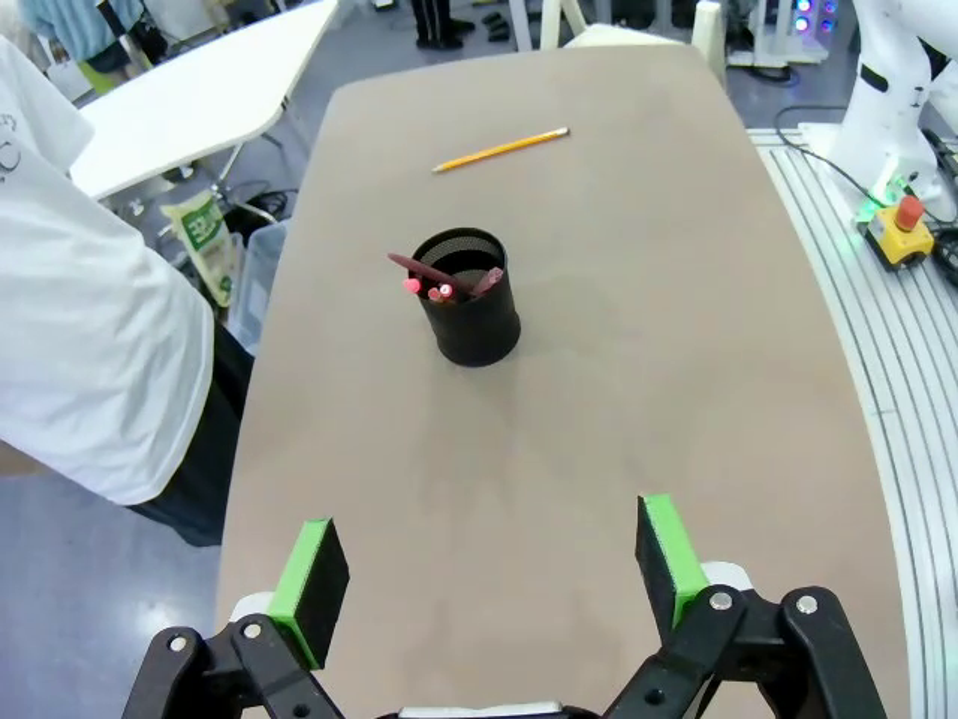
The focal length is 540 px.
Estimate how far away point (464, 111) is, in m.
0.709
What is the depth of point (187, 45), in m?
3.368
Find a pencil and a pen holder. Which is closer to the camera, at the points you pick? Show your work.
Pencil: pixel (503, 147), depth ≈ 64.5 cm
Pen holder: pixel (478, 309), depth ≈ 42.9 cm
Compare the depths: 42.9 < 64.5
Answer: pen holder
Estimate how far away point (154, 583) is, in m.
1.457
